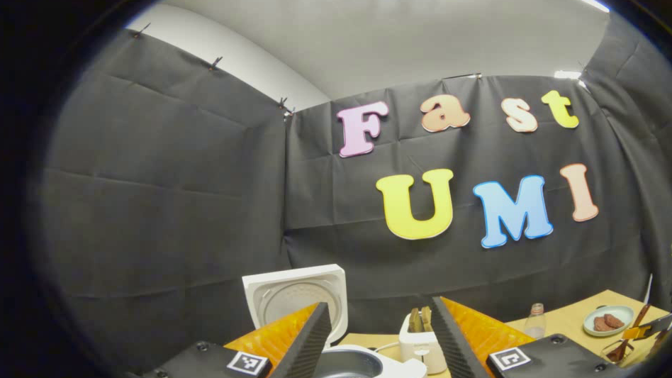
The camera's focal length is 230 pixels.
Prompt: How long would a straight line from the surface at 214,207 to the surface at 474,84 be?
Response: Roughly 151.0 centimetres

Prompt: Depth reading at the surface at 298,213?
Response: Roughly 116.9 centimetres

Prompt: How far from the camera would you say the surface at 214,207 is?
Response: Roughly 86.3 centimetres

